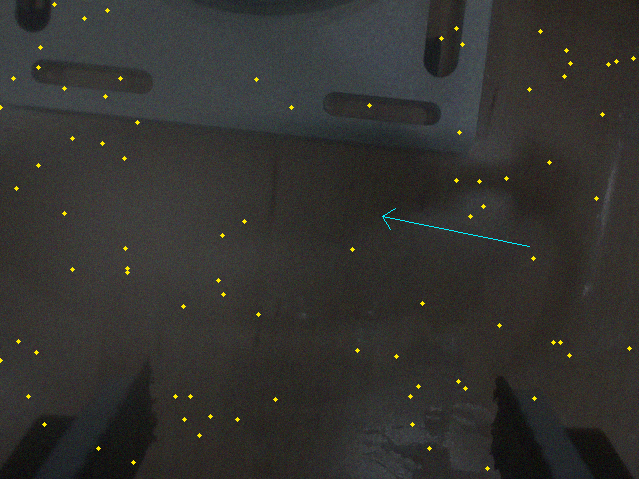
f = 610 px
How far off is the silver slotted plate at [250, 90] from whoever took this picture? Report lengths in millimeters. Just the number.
163

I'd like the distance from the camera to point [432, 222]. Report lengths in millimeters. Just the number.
173

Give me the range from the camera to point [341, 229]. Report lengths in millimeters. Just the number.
172

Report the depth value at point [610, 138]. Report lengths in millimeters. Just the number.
172

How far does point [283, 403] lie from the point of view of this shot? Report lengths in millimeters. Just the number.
178

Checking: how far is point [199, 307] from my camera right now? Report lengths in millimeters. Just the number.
174

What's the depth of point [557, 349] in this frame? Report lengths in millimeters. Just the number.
179

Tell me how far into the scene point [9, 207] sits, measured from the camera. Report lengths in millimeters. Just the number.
168

